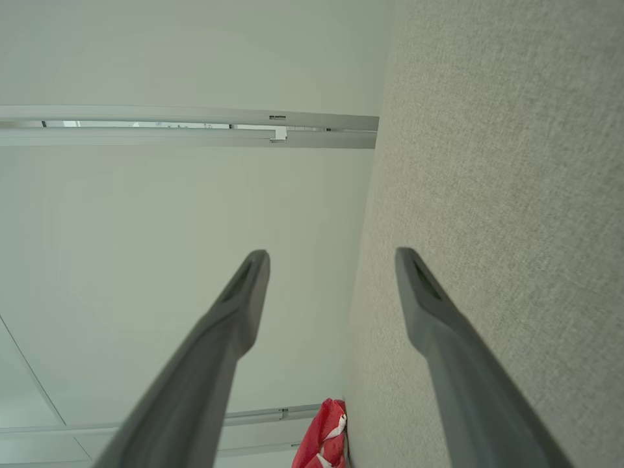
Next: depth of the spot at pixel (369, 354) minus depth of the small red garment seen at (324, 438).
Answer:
About -17.4 cm.
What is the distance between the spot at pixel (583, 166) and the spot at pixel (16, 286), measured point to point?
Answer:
About 109.7 cm.
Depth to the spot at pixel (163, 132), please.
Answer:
About 67.5 cm.
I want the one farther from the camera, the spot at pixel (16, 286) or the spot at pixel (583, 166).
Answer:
The spot at pixel (16, 286).
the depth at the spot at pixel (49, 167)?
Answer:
About 68.3 cm.
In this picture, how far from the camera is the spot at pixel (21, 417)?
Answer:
About 102.8 cm.
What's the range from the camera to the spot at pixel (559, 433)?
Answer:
About 12.6 cm.
